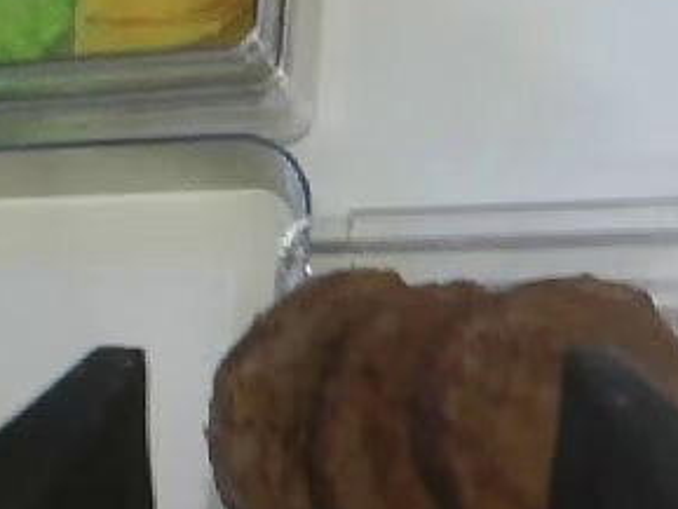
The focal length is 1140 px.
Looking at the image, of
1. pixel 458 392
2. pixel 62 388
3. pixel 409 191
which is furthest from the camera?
pixel 409 191

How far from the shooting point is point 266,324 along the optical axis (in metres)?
0.32

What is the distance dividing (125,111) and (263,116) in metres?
0.05

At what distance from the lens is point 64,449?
9.4cm

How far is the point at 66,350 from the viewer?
0.41 m

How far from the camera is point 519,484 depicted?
0.30 meters

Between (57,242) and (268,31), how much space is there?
11.4cm

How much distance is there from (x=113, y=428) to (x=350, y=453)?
0.20 meters

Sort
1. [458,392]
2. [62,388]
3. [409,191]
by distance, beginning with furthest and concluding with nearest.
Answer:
1. [409,191]
2. [458,392]
3. [62,388]

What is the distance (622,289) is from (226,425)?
0.12m

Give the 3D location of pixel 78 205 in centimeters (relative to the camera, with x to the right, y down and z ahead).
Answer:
(-9.6, -1.8, 42.4)

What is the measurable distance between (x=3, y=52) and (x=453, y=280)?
0.629ft

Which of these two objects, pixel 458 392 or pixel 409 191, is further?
pixel 409 191

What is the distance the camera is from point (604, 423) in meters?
0.10

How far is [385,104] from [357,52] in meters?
0.03

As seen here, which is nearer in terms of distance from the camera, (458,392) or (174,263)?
(458,392)

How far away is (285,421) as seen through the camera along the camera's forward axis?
311 millimetres

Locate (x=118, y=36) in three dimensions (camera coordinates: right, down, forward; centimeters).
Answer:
(-7.7, -7.7, 40.0)

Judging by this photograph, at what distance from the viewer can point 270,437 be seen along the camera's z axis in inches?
12.09

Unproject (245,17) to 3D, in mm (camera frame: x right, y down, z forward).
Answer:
(-31, -79, 378)

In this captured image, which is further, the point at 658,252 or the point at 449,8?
the point at 449,8

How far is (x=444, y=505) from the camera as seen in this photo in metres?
0.30

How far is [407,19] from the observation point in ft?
1.36
